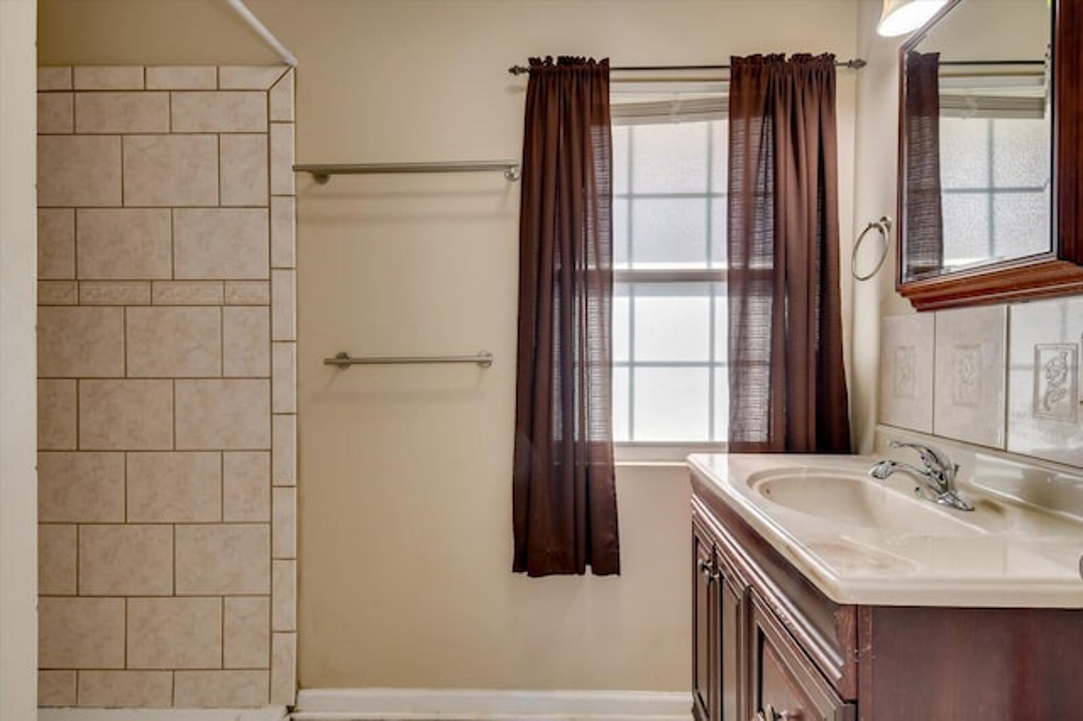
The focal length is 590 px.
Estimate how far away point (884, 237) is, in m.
1.69
